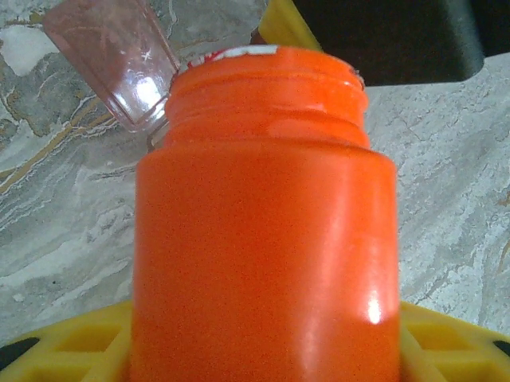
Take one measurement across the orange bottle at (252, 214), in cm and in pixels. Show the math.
Physical span ≈ 5.1 cm
Opposite edges: (135, 214), (395, 214)
Span in pixels = 395 - 135 = 260 px
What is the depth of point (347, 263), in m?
0.053
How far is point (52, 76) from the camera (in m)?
0.116
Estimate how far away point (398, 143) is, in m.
0.164
